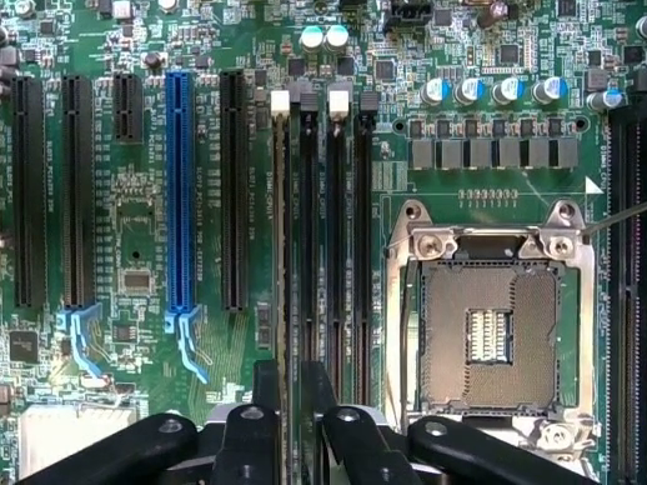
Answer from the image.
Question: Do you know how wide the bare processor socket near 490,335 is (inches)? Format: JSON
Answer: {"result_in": 1.9}

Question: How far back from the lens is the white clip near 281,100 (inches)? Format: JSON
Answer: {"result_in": 6.8}

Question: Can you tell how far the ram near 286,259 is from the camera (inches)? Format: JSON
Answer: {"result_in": 7.4}

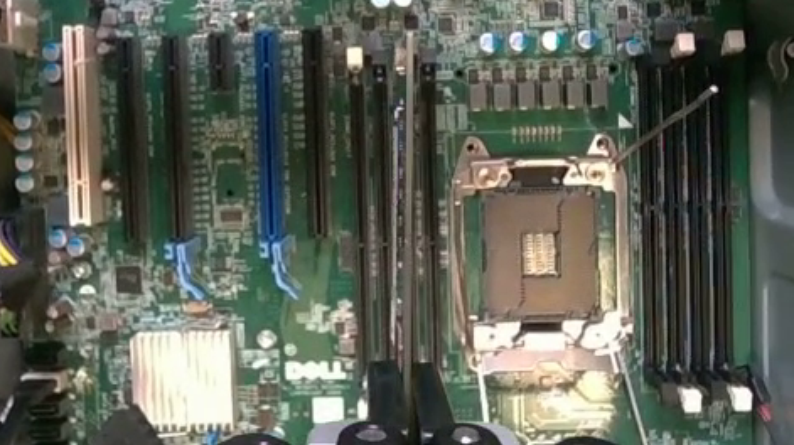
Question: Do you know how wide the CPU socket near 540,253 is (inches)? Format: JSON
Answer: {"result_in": 3.0}

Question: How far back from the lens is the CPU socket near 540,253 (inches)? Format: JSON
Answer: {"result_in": 11.4}

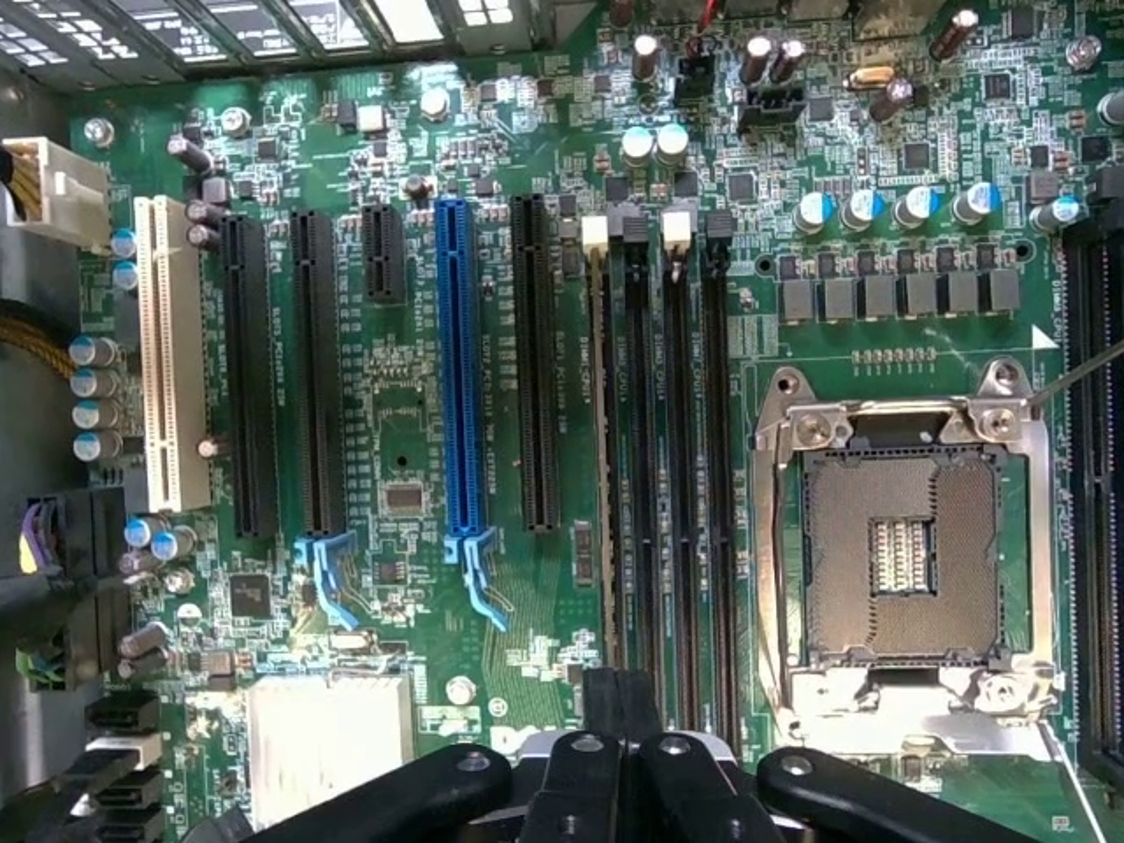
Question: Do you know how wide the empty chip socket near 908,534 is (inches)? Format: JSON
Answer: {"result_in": 1.9}

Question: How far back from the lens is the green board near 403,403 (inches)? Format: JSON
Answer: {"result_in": 7.7}

